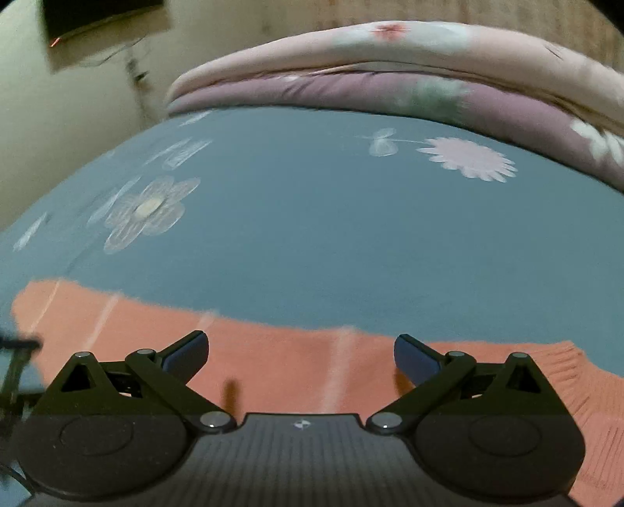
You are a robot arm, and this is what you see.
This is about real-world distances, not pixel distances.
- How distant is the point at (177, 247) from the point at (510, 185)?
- It comes to 0.414m.
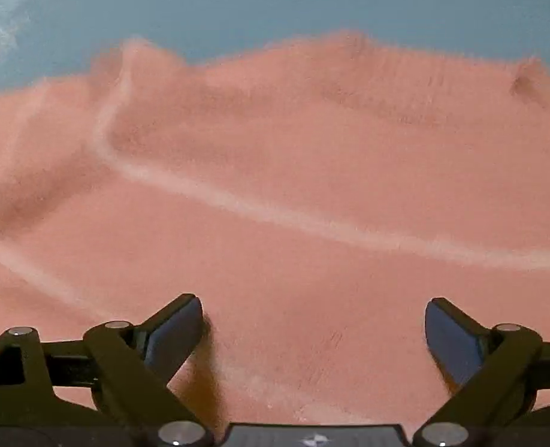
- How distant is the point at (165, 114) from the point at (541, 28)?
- It comes to 0.339m.
